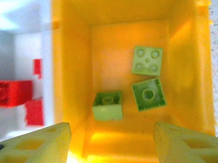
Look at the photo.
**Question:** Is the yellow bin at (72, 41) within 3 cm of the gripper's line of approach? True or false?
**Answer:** False

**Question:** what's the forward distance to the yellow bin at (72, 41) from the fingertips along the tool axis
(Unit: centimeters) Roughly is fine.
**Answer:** 7 cm

